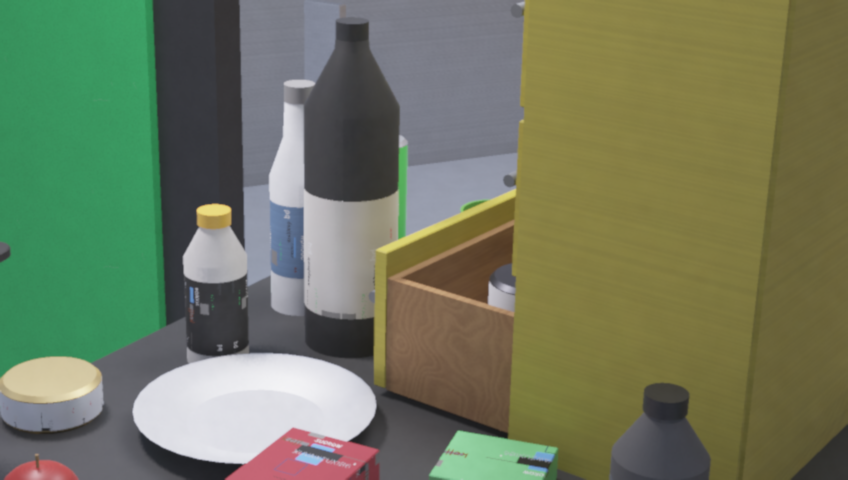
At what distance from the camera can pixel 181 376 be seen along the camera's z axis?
50.12 inches

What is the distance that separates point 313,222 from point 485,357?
0.746 ft

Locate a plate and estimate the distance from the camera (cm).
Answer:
(250, 404), 125.2 cm

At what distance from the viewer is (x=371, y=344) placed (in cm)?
135.6

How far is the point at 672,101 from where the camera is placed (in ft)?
3.331

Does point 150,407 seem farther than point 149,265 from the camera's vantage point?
No

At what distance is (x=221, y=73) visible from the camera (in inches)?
93.03

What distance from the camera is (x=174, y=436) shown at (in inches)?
46.44

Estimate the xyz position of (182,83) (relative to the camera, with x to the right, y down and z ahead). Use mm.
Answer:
(-401, -260, 2396)

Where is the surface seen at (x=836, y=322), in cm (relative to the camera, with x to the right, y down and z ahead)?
(33.3, 6.7, 116.5)

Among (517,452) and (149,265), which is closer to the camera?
(517,452)

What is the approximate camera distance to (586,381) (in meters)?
1.126

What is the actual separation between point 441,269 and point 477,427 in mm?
150

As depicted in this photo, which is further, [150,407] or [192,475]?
[150,407]

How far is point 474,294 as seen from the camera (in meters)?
1.348

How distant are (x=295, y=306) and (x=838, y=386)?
0.533 metres

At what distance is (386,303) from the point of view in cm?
124.9

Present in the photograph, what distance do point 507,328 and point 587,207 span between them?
146 mm
